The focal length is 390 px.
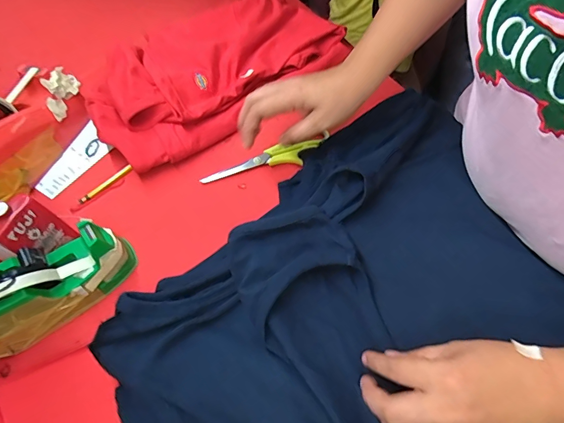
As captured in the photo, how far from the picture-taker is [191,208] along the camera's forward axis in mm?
549

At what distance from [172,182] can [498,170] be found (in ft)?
1.364

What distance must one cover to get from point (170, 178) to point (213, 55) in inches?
8.75

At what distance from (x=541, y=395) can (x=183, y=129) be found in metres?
0.522

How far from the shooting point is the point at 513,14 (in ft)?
0.770

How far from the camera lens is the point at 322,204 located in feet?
1.529

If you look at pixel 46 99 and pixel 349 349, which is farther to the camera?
pixel 46 99

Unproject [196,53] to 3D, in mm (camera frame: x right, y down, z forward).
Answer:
(-133, -251, 632)

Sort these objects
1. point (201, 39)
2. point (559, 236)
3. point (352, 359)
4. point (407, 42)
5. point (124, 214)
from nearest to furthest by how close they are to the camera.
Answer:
point (559, 236), point (352, 359), point (407, 42), point (124, 214), point (201, 39)

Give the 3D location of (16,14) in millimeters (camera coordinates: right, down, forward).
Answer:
(-576, -431, 906)

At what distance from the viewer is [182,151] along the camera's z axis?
0.572m

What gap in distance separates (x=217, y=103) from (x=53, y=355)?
38.0 cm

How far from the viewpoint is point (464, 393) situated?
0.942ft

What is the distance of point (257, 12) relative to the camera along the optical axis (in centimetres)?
67.8

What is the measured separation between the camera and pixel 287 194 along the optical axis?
20.00 inches

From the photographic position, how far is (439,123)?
0.519 m

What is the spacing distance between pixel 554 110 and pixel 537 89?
1.8 cm

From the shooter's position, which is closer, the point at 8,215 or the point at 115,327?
the point at 115,327

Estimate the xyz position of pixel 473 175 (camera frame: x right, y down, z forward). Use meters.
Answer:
(0.213, -0.040, 0.415)

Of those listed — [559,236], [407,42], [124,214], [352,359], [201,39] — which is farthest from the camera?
[201,39]

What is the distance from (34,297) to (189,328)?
0.563ft

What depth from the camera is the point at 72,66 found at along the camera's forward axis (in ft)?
3.668
